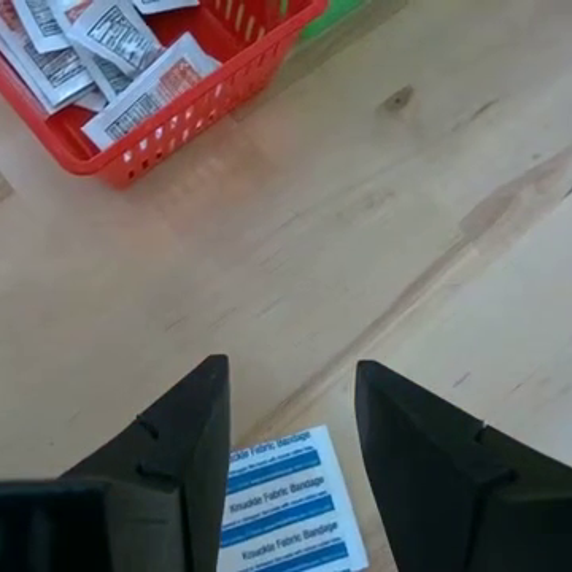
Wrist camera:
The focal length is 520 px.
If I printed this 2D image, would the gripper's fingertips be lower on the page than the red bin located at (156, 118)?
yes
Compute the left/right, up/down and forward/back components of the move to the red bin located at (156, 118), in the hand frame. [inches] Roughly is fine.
left 2, up 2, forward 3
